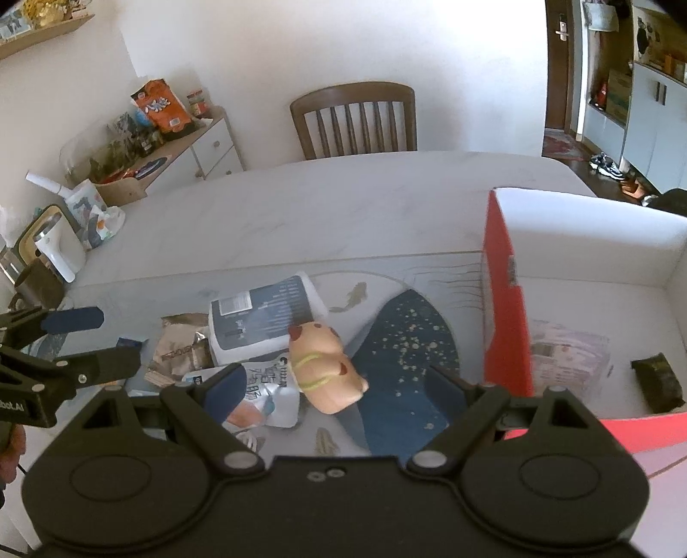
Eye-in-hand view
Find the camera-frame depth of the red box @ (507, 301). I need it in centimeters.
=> It's 20.0 cm away.
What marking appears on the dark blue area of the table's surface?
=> The dark blue area is marked with scattered gold-coloured flecks.
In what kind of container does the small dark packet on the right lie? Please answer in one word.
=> Box
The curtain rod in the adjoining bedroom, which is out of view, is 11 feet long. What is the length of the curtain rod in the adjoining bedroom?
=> The curtain rod in the adjoining bedroom is 11 feet long.
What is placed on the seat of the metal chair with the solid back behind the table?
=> The chair behind the table does not have a solid back; it is a brown chair with vertical slats.
